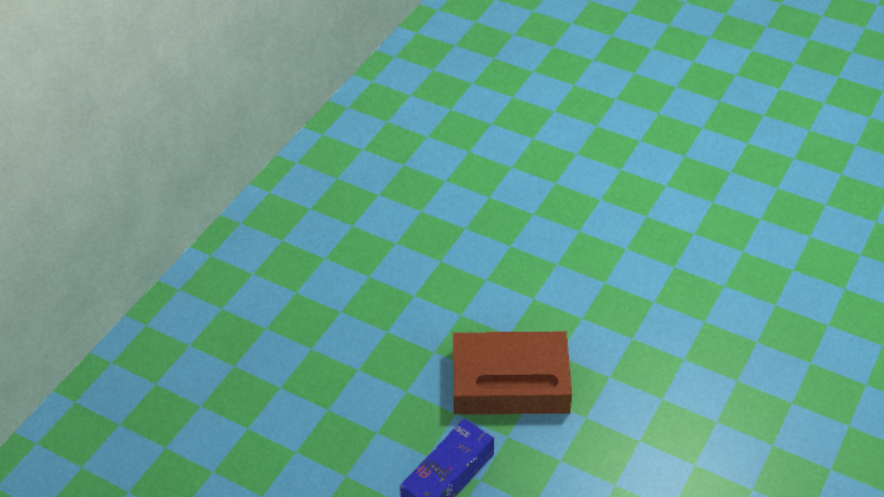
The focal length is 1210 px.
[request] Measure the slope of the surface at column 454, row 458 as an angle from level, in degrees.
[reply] roughly 0°
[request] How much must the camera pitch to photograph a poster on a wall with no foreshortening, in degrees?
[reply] roughly 47°
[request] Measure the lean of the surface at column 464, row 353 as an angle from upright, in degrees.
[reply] roughly 90°
